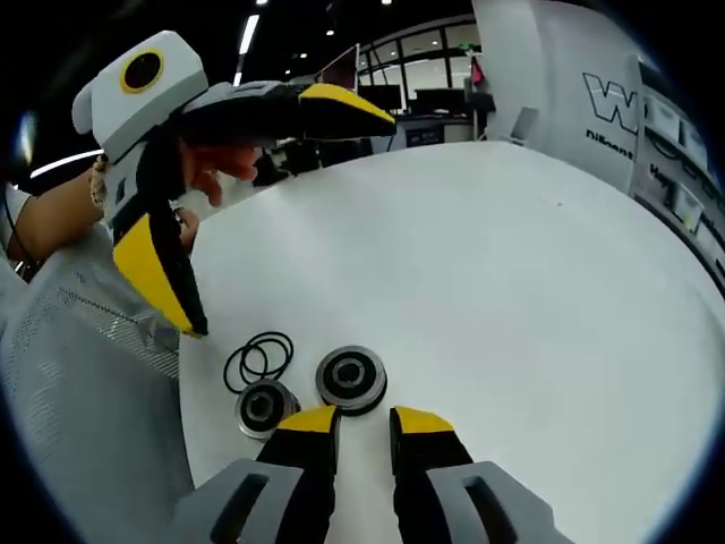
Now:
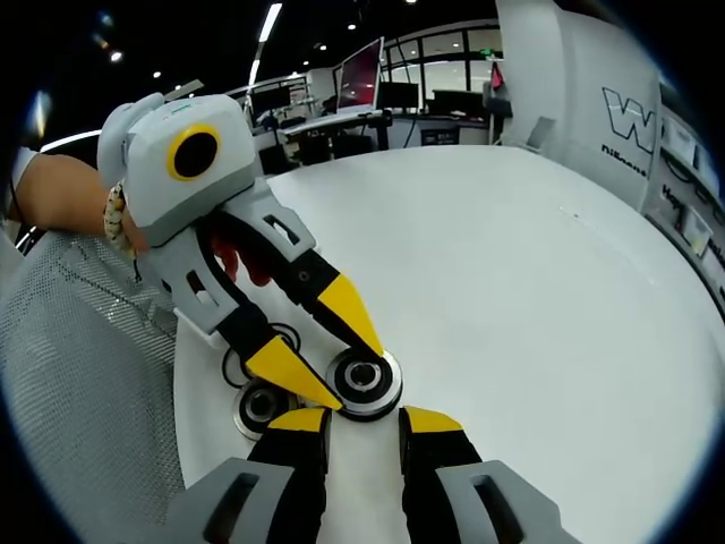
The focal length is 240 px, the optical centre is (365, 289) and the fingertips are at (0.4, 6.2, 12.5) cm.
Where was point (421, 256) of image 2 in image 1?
[405, 257]
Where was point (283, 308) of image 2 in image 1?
[275, 316]
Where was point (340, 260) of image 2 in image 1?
[328, 266]
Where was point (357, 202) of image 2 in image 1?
[343, 209]
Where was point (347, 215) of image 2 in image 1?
[333, 223]
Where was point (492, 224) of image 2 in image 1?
[474, 221]
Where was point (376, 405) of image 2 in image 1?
[361, 400]
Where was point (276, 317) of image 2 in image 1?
[269, 326]
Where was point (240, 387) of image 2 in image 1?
[240, 392]
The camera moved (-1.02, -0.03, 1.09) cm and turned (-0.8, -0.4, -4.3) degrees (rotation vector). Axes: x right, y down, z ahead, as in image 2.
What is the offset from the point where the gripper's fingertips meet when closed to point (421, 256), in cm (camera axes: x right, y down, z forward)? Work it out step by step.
Same point in image 1: (405, 257)
Lens distortion: too large to triangulate
Estimated depth ≈ 22.0 cm
Right of the camera ≈ 5.4 cm
Down from the camera ≈ -3.1 cm
From the fingertips = (right, down, depth) − fingertips = (5.4, -3.1, 22.0) − (0.4, 6.2, 12.5) = (5.0, -9.3, 9.5) cm
Is that point where the fingertips would close? no
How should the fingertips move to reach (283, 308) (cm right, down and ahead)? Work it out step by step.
Same point in image 1: (275, 316)
Lens distortion: small
Corrected for the turn = (275, 316) rotated by (0.8, 0.4, 4.3) degrees = (275, 306)
Shift in x = 275 − 283 = -8 px, too small to triangulate
Estimated depth ≈ 18.6 cm
Right of the camera ≈ -6.6 cm
Down from the camera ≈ 1.6 cm
From the fingertips = (right, down, depth) − fingertips = (-6.6, 1.6, 18.6) − (0.4, 6.2, 12.5) = (-7.0, -4.6, 6.1) cm
Is that point where the fingertips would close? no
